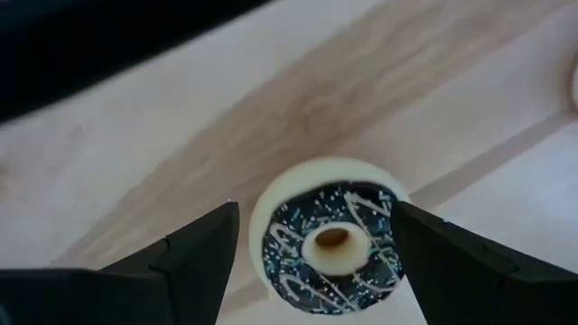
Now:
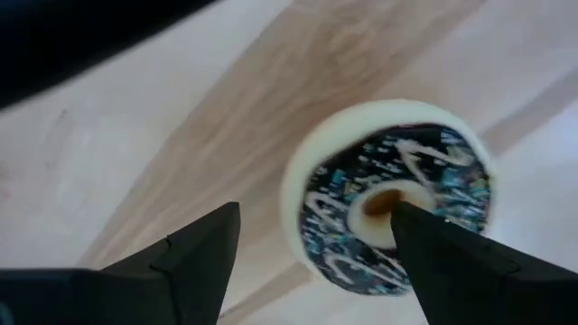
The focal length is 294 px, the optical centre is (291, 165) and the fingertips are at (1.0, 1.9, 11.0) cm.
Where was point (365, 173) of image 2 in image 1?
[319, 214]
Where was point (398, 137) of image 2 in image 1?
[346, 190]
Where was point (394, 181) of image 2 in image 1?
[341, 222]
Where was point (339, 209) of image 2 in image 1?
[295, 239]
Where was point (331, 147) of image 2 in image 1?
[293, 191]
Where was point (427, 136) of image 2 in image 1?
[368, 192]
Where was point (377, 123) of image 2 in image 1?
[332, 176]
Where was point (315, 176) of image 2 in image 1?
[279, 211]
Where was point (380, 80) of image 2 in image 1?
[340, 140]
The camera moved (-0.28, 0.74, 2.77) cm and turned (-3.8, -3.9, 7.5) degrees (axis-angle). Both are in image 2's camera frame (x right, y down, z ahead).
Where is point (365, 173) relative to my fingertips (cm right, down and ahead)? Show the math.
In image 1: (319, 214)
Lens distortion: small
With the camera's turn undone = (319, 214) rotated by (3.8, 3.9, -7.5) degrees = (344, 189)
Shift in x = 344 - 365 = -21 px
Pixels from centre = 344 - 291 = 53 px
Depth = (focal length * move right - pixels from centre * move ahead) / shift = (294 * (-0.28) - 53 * 2.77) / (-21) = (-82.32 - 146.81) / (-21) = -229.13 / (-21) = 10.9 cm
Right of the camera = (x - centre x) * depth / focal length = (365 - 291) * 10.9 / 294 = 2.7 cm
Down from the camera = (y - centre y) * depth / focal length = (173 - 165) * 10.9 / 294 = 0.3 cm
From the fingertips = (right, down, depth) - fingertips = (2.7, 0.3, 10.9) - (1.0, 1.9, 11.0) = (1.7, -1.6, -0.1) cm
Between the fingers? maybe
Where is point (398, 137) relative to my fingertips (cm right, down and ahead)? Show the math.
In image 1: (346, 190)
Lens distortion: small
With the camera's turn undone = (346, 190) rotated by (3.8, 3.9, -7.5) degrees = (368, 162)
Shift in x = 368 - 398 = -30 px
Pixels from centre = 368 - 291 = 77 px
Depth = (focal length * move right - pixels from centre * move ahead) / shift = (294 * (-0.28) - 77 * 2.77) / (-30) = (-82.32 - 213.29) / (-30) = -295.61 / (-30) = 9.9 cm
Right of the camera = (x - centre x) * depth / focal length = (398 - 291) * 9.9 / 294 = 3.6 cm
Down from the camera = (y - centre y) * depth / focal length = (137 - 165) * 9.9 / 294 = -0.9 cm
From the fingertips = (right, down, depth) - fingertips = (3.6, -0.9, 9.9) - (1.0, 1.9, 11.0) = (2.6, -2.8, -1.1) cm
Between the fingers? no
